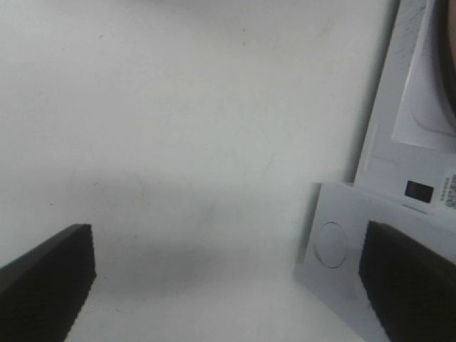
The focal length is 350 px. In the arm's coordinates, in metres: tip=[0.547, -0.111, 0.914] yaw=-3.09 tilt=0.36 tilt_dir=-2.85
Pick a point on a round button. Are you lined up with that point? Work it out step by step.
Round button: at (331, 241)
Where the gripper would land: (149, 142)
Offset right in the image ≈ 0.137 m
Offset up in the image ≈ -0.084 m
Image right, in the arm's axes = (cos(yaw), sin(yaw)) = (cos(-3.09), sin(-3.09)) = (-0.999, -0.052)
Image up, in the arm's axes = (-sin(yaw), cos(yaw)) = (0.052, -0.999)
Move = offset right × image right + offset up × image up = 0.137 × (-0.999, -0.052) + (-0.084) × (0.052, -0.999) = (-0.141, 0.077) m
Target = tip + move = (0.547, -0.111) + (-0.141, 0.077) = (0.406, -0.034) m
Distance to move = √((-0.141)² + 0.077²) = 0.161 m
Lined up (within 0.02 m)? 0.161 ≥ 0.02, so no
